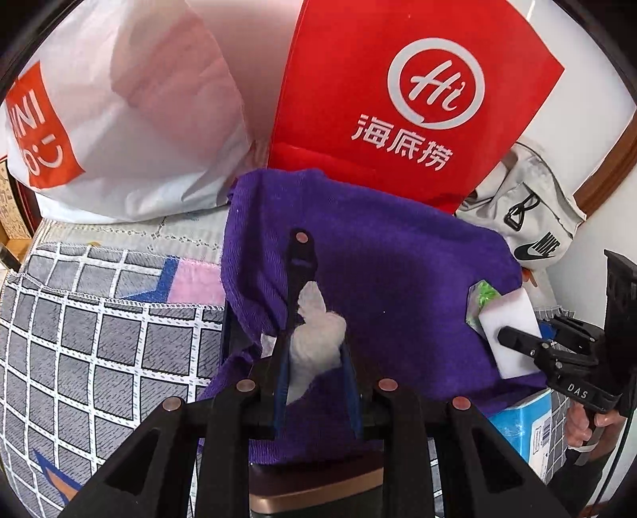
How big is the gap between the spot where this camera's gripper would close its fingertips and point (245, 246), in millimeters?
79

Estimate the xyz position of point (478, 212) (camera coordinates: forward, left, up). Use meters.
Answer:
(0.277, -0.227, 0.090)

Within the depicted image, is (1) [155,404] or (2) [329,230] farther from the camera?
(2) [329,230]

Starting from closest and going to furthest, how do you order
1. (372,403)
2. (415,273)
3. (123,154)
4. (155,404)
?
(372,403)
(123,154)
(155,404)
(415,273)

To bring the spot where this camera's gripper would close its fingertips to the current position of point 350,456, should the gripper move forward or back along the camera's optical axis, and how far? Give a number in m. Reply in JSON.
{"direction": "back", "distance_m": 0.021}

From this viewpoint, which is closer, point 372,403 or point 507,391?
point 372,403

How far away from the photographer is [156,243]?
0.170 m

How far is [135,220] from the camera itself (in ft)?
0.510

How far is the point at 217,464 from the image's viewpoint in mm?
43

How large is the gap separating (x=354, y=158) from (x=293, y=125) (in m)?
0.062

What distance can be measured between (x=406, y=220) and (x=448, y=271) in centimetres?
7.7

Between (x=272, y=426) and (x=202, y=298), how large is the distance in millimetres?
126

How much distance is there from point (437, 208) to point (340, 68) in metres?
0.186

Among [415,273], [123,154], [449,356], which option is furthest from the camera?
[415,273]

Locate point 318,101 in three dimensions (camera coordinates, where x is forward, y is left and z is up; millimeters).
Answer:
(155, -3, 137)

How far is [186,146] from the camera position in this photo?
0.131 meters

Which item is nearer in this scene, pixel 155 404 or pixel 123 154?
pixel 123 154

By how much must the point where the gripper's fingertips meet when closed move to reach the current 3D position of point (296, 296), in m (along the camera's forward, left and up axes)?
(0.047, 0.013, 0.021)

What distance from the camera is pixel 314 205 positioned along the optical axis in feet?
0.684

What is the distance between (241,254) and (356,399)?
0.381ft

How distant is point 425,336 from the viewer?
0.655ft

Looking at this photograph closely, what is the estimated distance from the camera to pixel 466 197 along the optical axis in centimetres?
23.3

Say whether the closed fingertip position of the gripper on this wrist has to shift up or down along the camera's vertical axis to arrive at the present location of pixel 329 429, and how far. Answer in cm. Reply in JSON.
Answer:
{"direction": "down", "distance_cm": 5.3}

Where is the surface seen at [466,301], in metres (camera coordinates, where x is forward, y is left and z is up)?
(0.235, -0.170, -0.027)

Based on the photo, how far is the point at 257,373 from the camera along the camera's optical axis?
0.085m

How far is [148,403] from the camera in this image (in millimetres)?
119

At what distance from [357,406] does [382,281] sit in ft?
0.508
